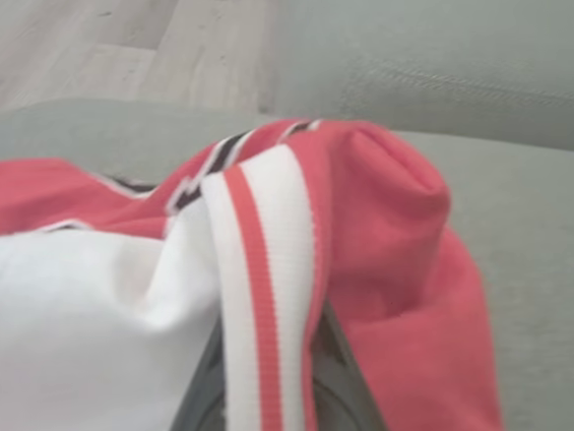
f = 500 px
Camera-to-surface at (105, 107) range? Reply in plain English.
The range from the camera to the surface at (105, 107) is 31.5 cm.
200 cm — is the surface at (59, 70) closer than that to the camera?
Yes.
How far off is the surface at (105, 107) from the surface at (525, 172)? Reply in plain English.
A string stretched from the surface at (525, 172) to the surface at (105, 107) would measure 25.5 cm.
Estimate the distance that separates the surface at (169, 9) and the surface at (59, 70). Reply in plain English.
The estimated distance from the surface at (59, 70) to the surface at (169, 9) is 37.2 cm.
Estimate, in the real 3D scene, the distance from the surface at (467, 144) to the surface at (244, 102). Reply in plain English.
From the surface at (467, 144) to the surface at (244, 102) it is 72.6 cm.
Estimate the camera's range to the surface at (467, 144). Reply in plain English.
The distance from the camera to the surface at (467, 144) is 30.8 cm.
